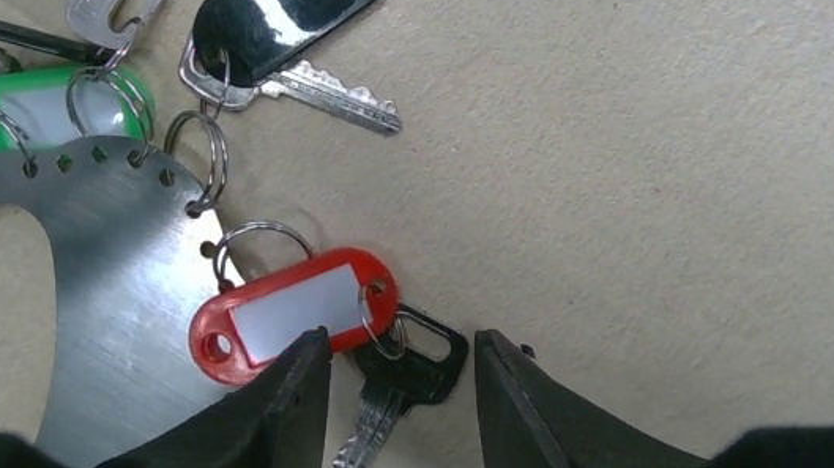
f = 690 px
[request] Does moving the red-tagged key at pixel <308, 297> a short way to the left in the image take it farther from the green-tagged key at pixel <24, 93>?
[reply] no
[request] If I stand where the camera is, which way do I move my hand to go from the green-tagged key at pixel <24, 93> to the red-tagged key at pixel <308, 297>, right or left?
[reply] right
